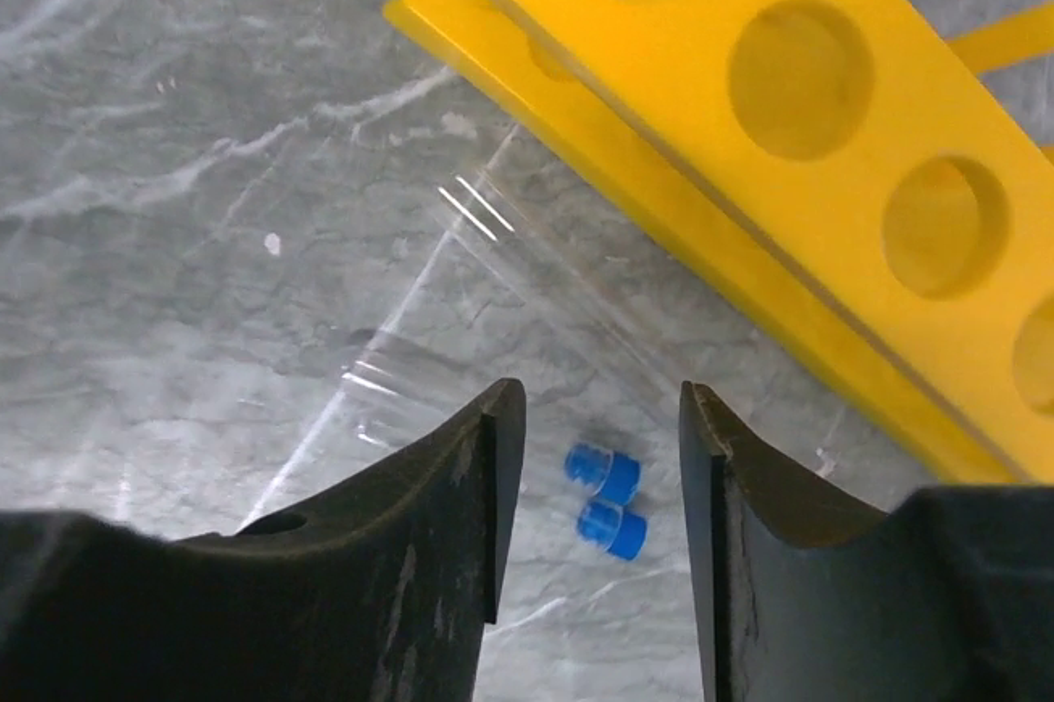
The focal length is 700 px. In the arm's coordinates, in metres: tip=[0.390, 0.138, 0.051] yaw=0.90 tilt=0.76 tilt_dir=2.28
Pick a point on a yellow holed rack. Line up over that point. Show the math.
Yellow holed rack: pixel (932, 218)
Spot straight below the gripper: (578, 359)
Gap right in the picture ≈ 0.046 m
Gap up in the picture ≈ 0.038 m
Picture right, in the arm's axes = (cos(yaw), sin(yaw)) = (cos(0.90), sin(0.90)) = (0.622, 0.783)
Picture up, in the arm's axes = (-sin(yaw), cos(yaw)) = (-0.783, 0.622)
Move = gap right * picture right + gap up * picture up = 0.046 * (0.622, 0.783) + 0.038 * (-0.783, 0.622) = (-0.001, 0.060) m
New position = tip + move = (0.390, 0.138) + (-0.001, 0.060) = (0.389, 0.198) m
Length of the move = sqrt((-0.001)^2 + 0.060^2) = 0.060 m
Lined up to begin with (within 0.02 m)? 0.060 >= 0.02, so no
